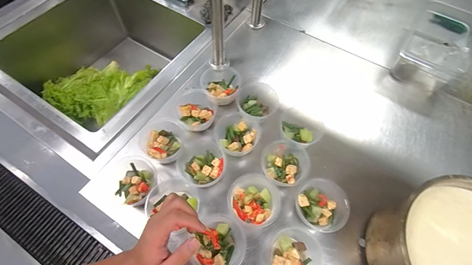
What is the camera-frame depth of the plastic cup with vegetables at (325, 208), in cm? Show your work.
Edge pixels: (295, 206), (350, 206)
Real size parallel to the image plane ≈ 11.1 cm
Size in pixels = 350 - 295 = 55 px
Focal length ≈ 240 px
Distance = focal length × real size / size in pixels = 240 × 11.1 / 55 = 48.4 cm
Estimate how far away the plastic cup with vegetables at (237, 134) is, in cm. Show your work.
Edge pixels: (213, 134), (261, 134)
Real size parallel to the image plane ≈ 11.4 cm
Size in pixels = 261 - 213 = 48 px
Distance = focal length × real size / size in pixels = 240 × 11.4 / 48 = 57.0 cm
